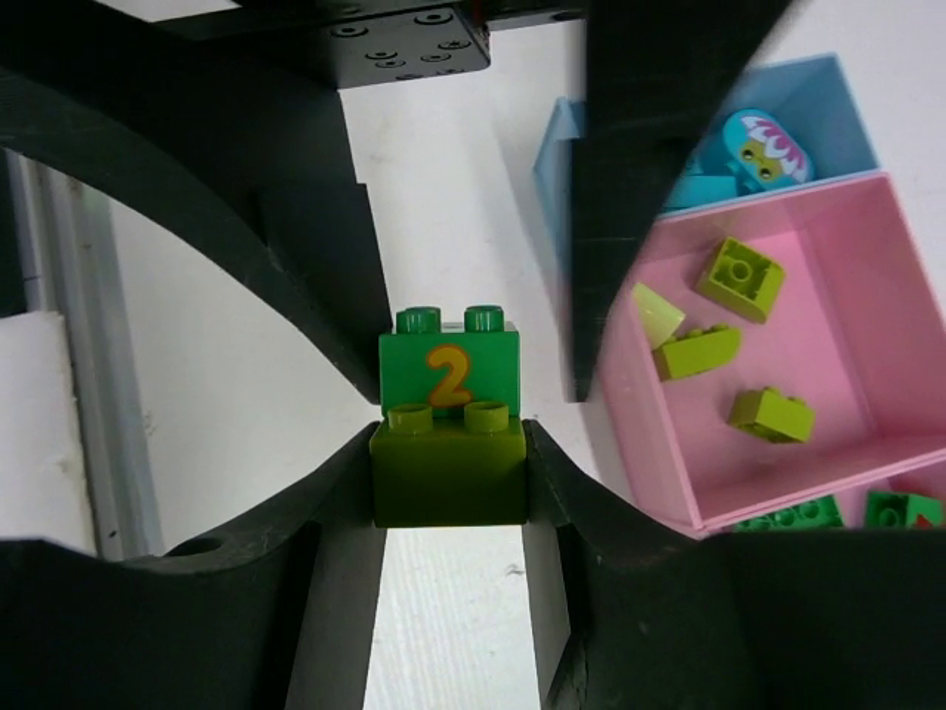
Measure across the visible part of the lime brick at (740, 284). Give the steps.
Physical span ≈ 3.7 cm
Endpoints: (728, 308), (758, 253)
Span in pixels = √((758 - 728)² + (308 - 253)²) = 63 px
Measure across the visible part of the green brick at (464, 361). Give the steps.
Physical span ≈ 3.1 cm
Endpoints: (380, 361), (518, 361)
Span in pixels = 518 - 380 = 138 px
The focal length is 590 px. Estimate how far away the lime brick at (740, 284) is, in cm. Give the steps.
Distance = focal length × physical span / span in pixels = 590 × 3.7 / 63 = 34.7 cm
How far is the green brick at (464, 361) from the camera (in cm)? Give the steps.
Distance = focal length × physical span / span in pixels = 590 × 3.1 / 138 = 13.3 cm
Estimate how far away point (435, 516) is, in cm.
12.3
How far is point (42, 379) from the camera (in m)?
0.317
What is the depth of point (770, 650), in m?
0.030
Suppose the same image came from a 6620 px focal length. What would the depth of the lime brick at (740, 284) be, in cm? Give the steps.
Distance = focal length × physical span / span in pixels = 6620 × 3.7 / 63 = 388.8 cm
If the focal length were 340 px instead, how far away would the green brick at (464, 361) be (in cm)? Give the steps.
Distance = focal length × physical span / span in pixels = 340 × 3.1 / 138 = 7.6 cm
